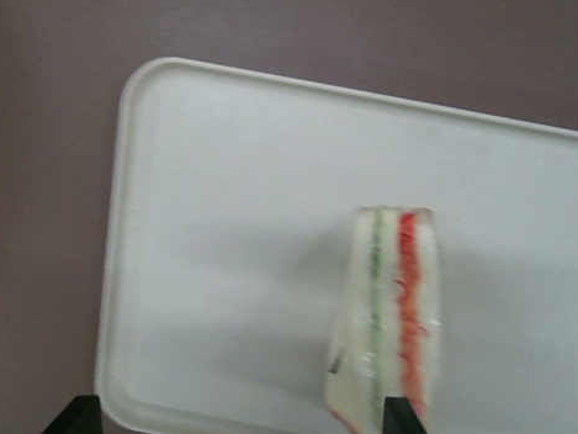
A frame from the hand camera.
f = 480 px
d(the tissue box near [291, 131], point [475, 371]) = can't see any tissue box
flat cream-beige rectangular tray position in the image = [242, 231]
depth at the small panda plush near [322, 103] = not in the image
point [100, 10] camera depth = 31 centimeters
